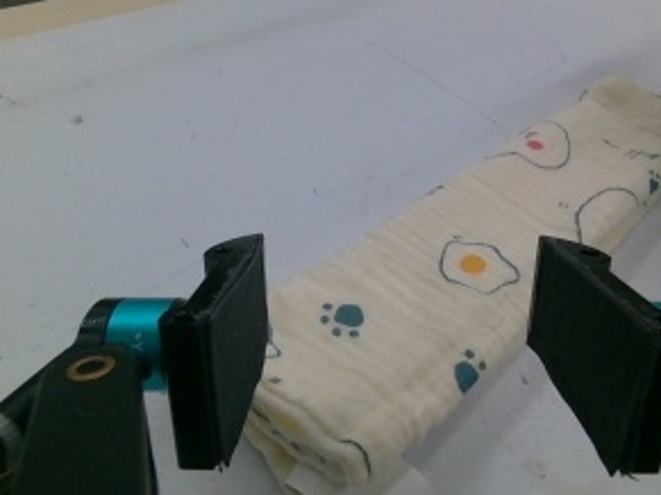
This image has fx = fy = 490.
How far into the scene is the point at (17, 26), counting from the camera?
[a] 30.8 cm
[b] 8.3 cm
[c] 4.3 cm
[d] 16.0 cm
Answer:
a
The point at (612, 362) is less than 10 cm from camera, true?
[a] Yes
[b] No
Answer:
a
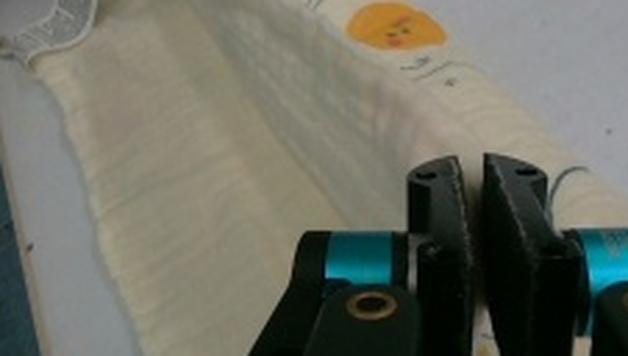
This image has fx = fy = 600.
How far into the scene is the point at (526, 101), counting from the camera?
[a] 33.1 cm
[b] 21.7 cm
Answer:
b
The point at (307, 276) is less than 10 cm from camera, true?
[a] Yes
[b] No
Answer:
a
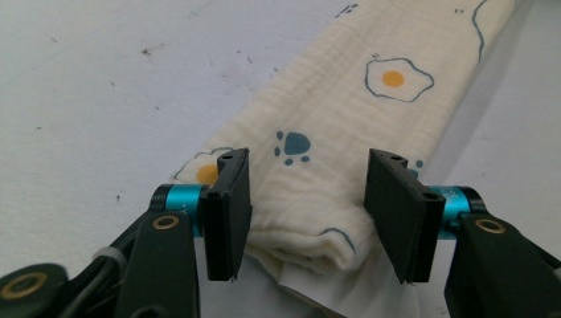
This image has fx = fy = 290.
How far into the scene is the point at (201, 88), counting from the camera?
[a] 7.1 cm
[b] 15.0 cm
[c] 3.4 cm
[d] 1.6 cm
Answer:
b
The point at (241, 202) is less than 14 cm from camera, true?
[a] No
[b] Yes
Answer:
b
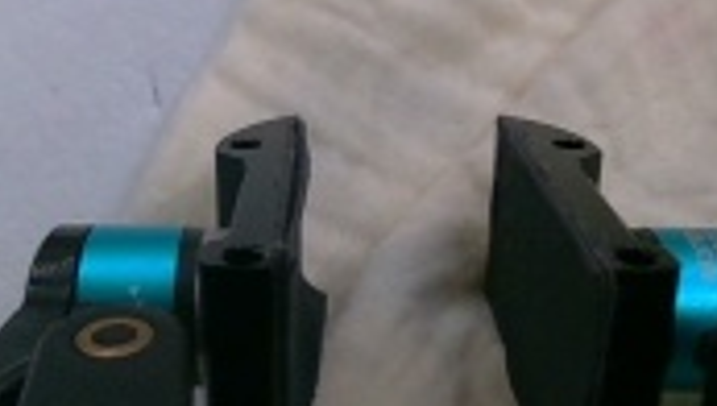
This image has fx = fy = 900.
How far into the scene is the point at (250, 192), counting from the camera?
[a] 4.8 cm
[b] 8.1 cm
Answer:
b
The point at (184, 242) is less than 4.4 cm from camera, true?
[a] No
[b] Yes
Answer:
a
